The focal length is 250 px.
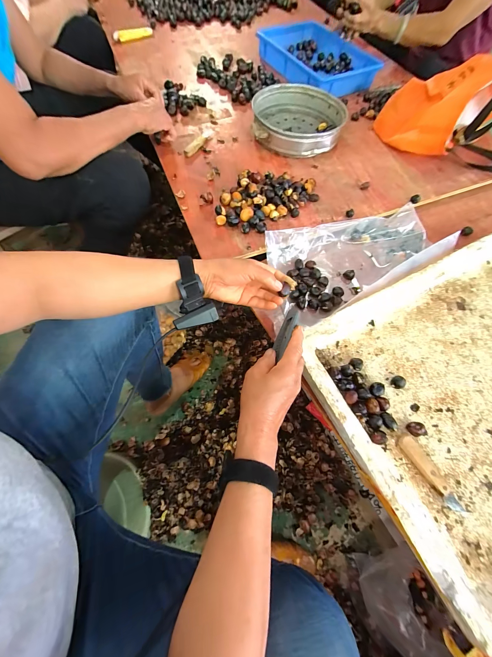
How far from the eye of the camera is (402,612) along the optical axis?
1.573 feet

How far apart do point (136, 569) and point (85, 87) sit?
1054 mm

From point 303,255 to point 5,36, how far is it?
2.503 feet

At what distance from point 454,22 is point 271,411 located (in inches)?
53.77

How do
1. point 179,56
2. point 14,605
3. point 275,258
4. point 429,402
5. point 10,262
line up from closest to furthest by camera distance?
point 14,605 < point 10,262 < point 429,402 < point 275,258 < point 179,56

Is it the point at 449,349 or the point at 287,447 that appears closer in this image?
the point at 449,349

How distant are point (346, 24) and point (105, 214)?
1018 mm

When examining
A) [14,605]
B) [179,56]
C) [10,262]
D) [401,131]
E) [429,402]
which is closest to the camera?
[14,605]

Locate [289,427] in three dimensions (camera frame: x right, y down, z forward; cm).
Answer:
(12.0, 27.2, 69.6)

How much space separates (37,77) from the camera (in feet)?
2.226

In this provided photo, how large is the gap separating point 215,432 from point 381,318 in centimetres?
50.9

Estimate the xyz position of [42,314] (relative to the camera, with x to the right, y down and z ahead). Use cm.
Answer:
(-23.9, -1.7, 29.8)

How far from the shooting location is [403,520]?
0.336 m

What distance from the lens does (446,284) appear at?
0.507 m

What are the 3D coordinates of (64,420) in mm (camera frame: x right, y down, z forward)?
(-271, 137, 378)

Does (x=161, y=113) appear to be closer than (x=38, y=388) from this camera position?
No

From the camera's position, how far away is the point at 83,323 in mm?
363

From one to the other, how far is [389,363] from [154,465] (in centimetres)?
61.7

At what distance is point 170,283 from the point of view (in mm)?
365

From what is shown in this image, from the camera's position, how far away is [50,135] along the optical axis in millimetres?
455

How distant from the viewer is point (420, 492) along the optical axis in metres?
0.367

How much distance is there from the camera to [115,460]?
66.4cm

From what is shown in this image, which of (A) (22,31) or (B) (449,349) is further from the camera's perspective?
(A) (22,31)
